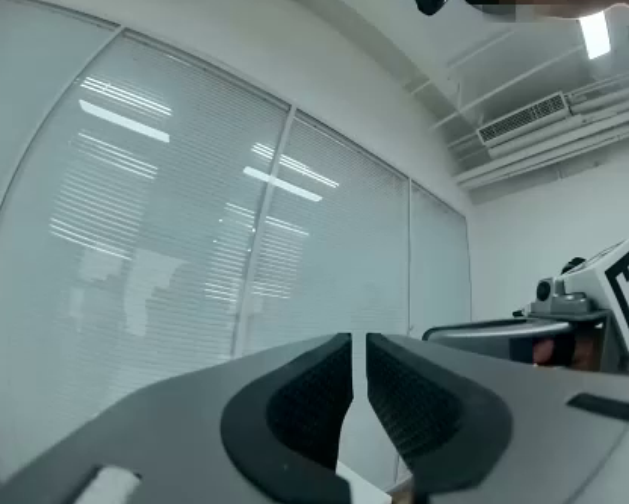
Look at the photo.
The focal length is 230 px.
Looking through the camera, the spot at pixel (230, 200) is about 1.00m away.
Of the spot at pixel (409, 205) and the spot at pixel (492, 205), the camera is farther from the spot at pixel (492, 205).
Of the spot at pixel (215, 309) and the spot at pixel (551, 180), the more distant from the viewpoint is the spot at pixel (551, 180).
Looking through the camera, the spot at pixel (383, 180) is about 1.52m away.
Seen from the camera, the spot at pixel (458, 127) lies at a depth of 2.12m.
